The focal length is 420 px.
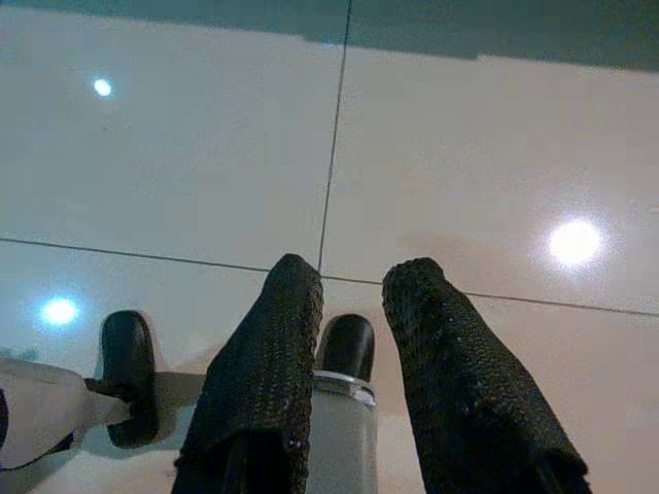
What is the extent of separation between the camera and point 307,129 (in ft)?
2.141

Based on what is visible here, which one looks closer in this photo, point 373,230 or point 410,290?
point 410,290

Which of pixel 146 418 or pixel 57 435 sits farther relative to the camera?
pixel 146 418

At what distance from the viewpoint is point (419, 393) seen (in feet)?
0.260

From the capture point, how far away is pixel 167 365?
1.986 ft

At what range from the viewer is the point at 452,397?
0.065 metres

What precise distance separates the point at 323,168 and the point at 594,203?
0.417 m

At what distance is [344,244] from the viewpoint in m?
0.624

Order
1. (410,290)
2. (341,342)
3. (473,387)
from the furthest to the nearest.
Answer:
1. (341,342)
2. (410,290)
3. (473,387)

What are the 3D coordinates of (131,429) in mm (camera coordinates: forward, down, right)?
(549, 247, -264)

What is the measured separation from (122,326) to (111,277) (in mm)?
98

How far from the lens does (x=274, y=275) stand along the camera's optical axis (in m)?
0.092

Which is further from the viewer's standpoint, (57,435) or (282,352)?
(57,435)

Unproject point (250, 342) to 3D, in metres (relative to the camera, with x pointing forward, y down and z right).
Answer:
(0.068, 0.016, -0.013)

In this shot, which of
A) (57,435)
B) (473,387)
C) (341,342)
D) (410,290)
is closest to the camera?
(473,387)

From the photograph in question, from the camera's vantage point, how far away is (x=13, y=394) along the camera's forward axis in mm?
316

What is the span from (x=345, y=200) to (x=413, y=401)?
1.840 feet

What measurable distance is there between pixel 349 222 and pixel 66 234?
443mm

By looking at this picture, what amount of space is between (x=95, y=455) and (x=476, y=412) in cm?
68.7

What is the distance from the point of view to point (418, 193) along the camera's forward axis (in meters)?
0.631

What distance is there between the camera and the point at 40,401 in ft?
1.126

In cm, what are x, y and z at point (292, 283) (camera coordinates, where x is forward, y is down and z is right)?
(8.5, 0.8, -0.8)
